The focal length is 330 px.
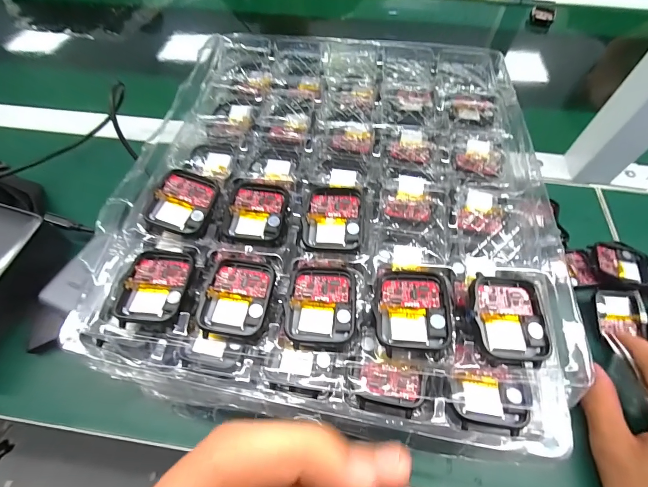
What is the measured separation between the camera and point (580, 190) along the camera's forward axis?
35.5cm

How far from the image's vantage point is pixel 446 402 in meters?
0.161

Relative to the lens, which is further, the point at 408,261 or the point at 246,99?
the point at 246,99

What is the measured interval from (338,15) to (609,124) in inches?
37.20

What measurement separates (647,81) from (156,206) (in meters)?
0.403

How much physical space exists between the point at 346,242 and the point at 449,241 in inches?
2.51

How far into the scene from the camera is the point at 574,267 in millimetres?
300

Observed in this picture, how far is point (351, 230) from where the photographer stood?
20.0 cm

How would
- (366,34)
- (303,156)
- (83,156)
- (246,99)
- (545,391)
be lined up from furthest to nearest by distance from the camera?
(366,34), (83,156), (246,99), (303,156), (545,391)

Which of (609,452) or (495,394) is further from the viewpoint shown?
(609,452)

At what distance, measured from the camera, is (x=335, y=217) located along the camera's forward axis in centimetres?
20.6

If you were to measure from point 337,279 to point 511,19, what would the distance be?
0.703 metres

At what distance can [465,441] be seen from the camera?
0.151 metres

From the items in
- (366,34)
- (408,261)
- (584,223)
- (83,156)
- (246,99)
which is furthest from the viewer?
(366,34)

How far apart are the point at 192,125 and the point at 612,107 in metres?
0.385

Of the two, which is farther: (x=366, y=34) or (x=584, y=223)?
(x=366, y=34)

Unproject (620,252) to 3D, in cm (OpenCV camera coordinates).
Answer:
(26.7, 0.8, 29.4)

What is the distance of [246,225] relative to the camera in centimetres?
20.8

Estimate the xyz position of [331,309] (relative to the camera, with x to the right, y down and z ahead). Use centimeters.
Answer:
(0.4, 3.6, 18.0)

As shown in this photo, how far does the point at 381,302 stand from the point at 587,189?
0.324 meters

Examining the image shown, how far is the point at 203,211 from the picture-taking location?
21.2 centimetres

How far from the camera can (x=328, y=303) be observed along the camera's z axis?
0.595 ft

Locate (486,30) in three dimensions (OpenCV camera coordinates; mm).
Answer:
(327, -428, 658)
